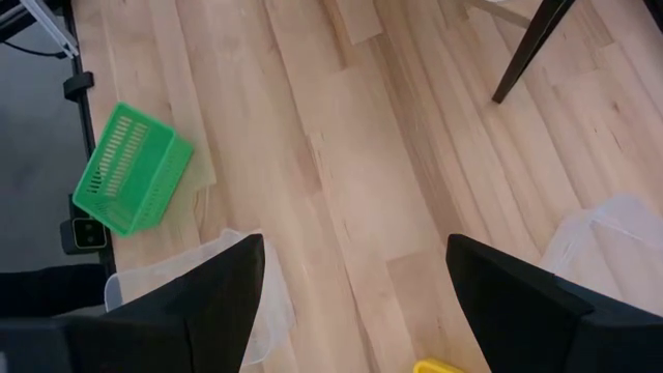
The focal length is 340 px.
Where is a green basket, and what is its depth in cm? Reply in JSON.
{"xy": [137, 165], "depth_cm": 49.8}
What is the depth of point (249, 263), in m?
0.09
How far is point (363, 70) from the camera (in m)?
0.42
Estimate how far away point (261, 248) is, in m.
0.10
